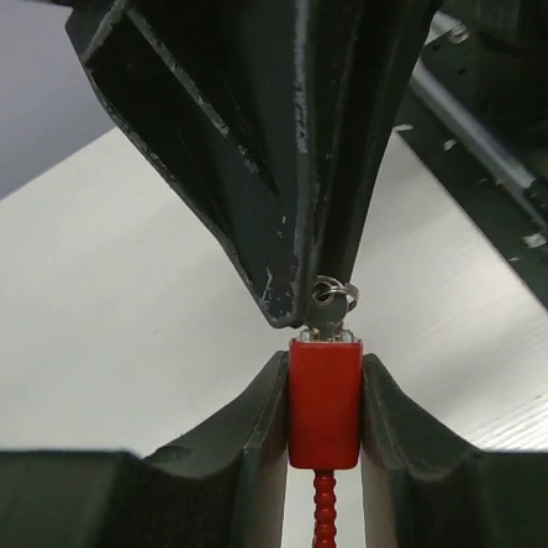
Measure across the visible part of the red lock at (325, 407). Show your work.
Real span: about 3.0 cm
Endpoints: (325, 342), (325, 470)
Span in the image = 470 - 342 = 128 px
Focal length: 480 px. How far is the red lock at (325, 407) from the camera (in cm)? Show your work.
Depth = focal length * real span / span in the image = 480 * 3.0 / 128 = 11.2 cm
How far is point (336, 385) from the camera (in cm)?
11.3
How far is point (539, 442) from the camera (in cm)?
27.0
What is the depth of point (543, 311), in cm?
30.0
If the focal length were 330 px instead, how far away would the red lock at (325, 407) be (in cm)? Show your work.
Depth = focal length * real span / span in the image = 330 * 3.0 / 128 = 7.7 cm
